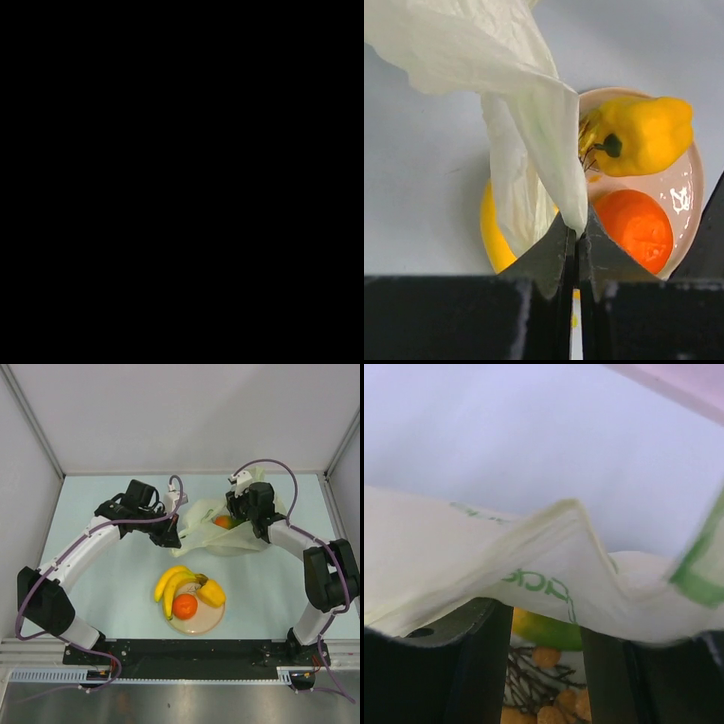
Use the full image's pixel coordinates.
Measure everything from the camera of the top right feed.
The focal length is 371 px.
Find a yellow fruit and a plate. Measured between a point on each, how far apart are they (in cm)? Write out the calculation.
Yellow fruit: pixel (640, 135), depth ≈ 29.5 cm
Plate: pixel (692, 187), depth ≈ 40.2 cm
Difference across the image ≈ 8.7 cm
Depth difference = 40.2 - 29.5 = 10.7 cm
Straight-line distance = √(difference across the image² + depth difference²) = √(8.7² + 10.7²) = 13.8 cm
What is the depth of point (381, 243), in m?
0.294
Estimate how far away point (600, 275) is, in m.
0.081
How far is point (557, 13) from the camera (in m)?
0.337
